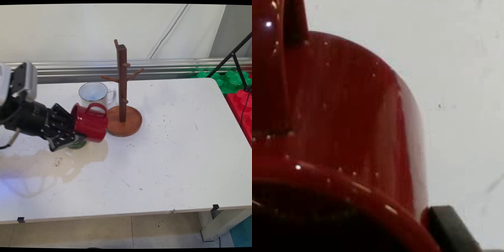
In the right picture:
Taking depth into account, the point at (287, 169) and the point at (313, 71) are five centimetres apart.
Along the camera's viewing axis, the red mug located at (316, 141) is fourteen centimetres out.
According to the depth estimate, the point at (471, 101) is forty-four centimetres from the camera.
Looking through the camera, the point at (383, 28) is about forty-seven centimetres away.
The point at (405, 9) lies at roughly forty-eight centimetres from the camera.
